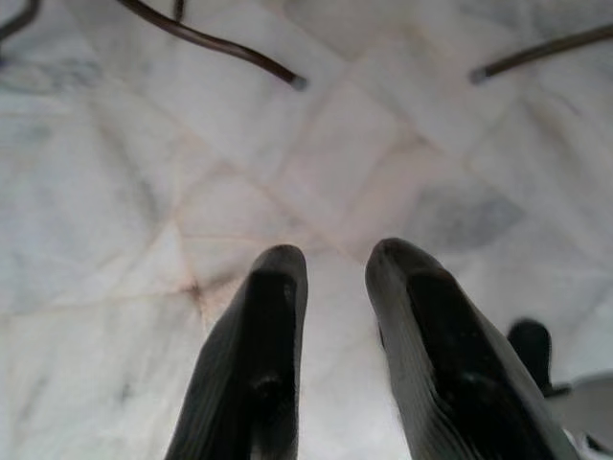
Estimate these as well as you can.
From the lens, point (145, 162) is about 78 cm away.
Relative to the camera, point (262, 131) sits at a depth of 76 cm.
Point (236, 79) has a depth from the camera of 79 cm.
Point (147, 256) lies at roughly 73 cm from the camera.
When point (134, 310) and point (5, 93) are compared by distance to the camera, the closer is point (134, 310).
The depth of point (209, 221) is 72 cm.
